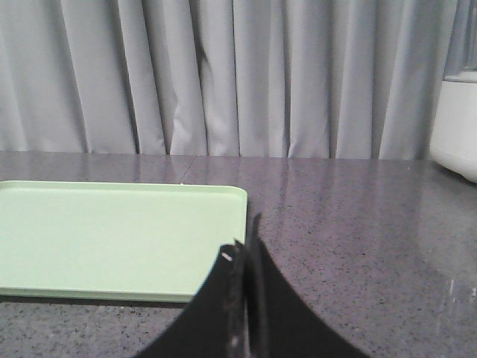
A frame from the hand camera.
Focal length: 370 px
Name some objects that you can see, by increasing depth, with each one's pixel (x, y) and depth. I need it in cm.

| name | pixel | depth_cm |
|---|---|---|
| light green tray | [61, 239] | 39.2 |
| gray curtain | [298, 78] | 71.2 |

